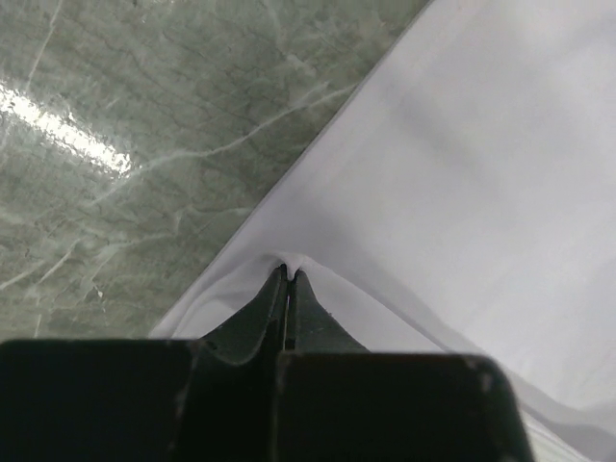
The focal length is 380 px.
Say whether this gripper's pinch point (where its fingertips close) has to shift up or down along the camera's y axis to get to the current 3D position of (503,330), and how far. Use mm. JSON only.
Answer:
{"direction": "down", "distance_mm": 51}

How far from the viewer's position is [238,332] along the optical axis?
8.4cm

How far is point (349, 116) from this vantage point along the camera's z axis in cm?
16.5

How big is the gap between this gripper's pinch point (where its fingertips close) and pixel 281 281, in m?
0.021

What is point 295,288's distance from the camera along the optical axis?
121mm

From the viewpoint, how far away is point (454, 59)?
16.6 cm

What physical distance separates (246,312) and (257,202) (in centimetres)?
8.2

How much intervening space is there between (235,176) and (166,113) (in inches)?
1.47

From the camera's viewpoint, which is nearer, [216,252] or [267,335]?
[267,335]

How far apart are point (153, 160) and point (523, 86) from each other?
0.175 metres

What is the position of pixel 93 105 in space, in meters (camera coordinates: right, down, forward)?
(-0.079, -0.047, 0.138)

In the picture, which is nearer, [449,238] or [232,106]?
[232,106]

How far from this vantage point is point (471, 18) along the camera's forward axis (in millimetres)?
160

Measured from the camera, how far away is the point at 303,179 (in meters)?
0.173

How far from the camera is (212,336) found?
3.23 inches

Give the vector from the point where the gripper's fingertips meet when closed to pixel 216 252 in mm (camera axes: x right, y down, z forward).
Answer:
(-37, -9, 29)

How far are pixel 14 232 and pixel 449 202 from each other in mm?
201

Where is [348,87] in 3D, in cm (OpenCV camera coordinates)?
(1.8, -6.2, 15.9)

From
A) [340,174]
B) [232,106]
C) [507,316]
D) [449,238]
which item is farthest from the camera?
[507,316]

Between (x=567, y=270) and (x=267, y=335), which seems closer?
(x=267, y=335)

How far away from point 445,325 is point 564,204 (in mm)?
103

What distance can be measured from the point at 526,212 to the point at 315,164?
0.135 m

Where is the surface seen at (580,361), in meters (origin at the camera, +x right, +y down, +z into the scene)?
(0.228, 0.106, 0.309)

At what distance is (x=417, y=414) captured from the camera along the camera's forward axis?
0.099 feet

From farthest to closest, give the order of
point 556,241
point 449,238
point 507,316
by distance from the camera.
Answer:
1. point 507,316
2. point 556,241
3. point 449,238

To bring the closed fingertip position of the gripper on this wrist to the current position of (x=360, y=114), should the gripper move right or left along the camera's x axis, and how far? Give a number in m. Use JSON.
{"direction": "right", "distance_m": 0.030}

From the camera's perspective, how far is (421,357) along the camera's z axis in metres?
0.033
